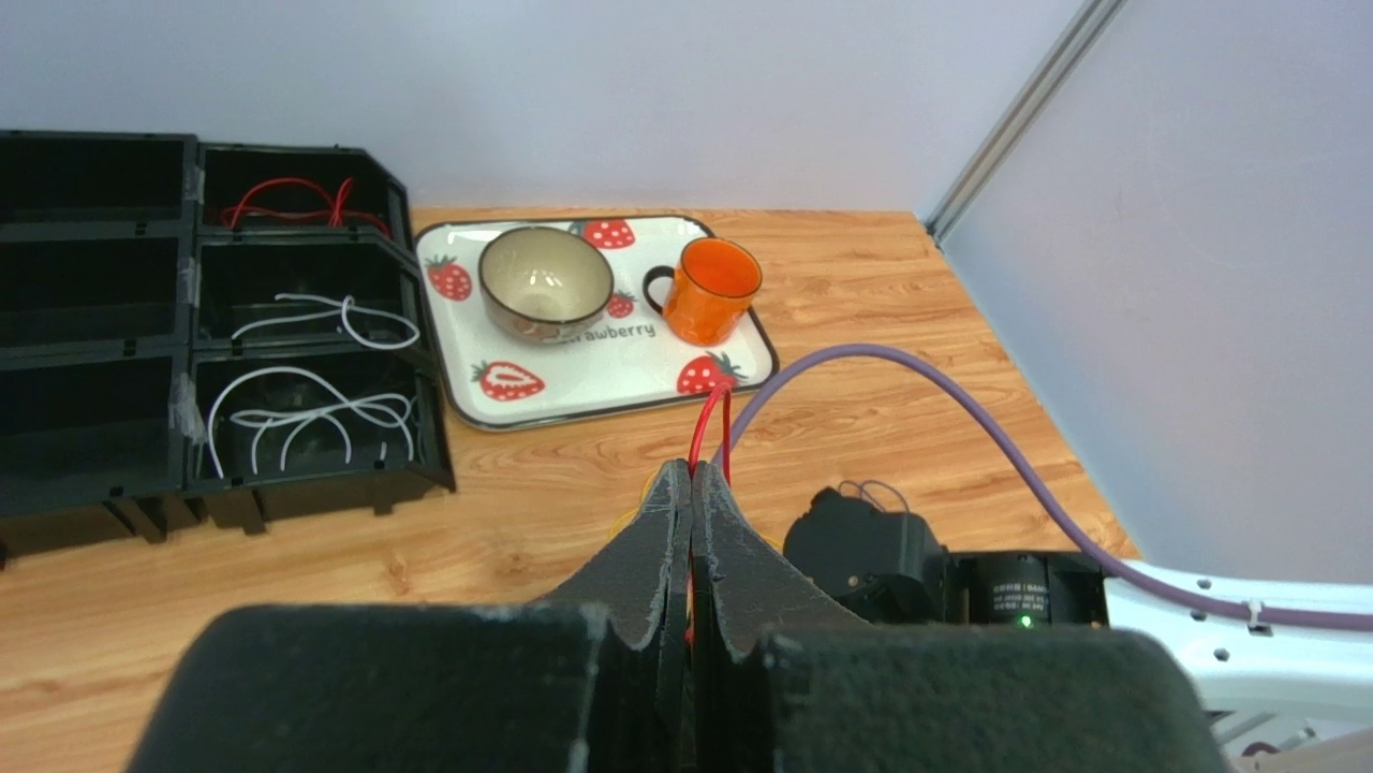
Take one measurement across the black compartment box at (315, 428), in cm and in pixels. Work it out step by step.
True size ≈ 12.8 cm
Edges: (311, 346), (321, 511)
Size in the image = √((321 - 311)² + (511 - 346)²) = 165 px
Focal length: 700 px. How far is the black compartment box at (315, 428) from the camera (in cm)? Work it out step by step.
Depth = focal length · true size / size in the image = 700 · 12.8 / 165 = 54.3 cm
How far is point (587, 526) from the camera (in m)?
0.612
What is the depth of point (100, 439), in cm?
52.9
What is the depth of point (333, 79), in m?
0.625
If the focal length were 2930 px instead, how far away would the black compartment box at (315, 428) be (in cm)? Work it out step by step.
Depth = focal length · true size / size in the image = 2930 · 12.8 / 165 = 227.3 cm
